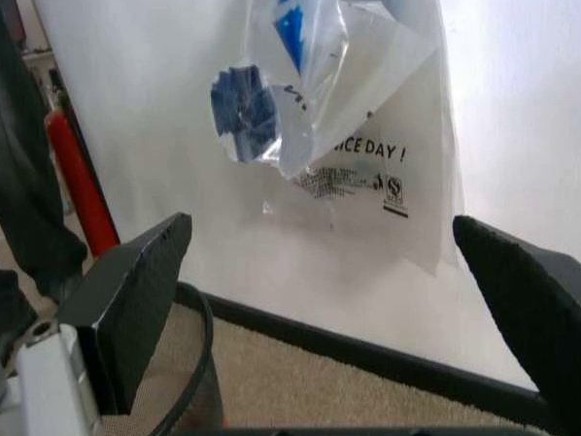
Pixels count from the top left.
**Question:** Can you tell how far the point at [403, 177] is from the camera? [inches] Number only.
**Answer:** 16.9

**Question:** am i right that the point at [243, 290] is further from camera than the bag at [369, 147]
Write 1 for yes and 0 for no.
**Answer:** 1

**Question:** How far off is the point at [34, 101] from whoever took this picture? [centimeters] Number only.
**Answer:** 73.0

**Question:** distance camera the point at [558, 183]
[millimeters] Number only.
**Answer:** 349

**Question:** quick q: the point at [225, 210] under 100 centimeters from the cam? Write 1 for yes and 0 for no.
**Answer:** 1

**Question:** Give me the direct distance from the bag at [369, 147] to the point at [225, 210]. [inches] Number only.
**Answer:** 12.7

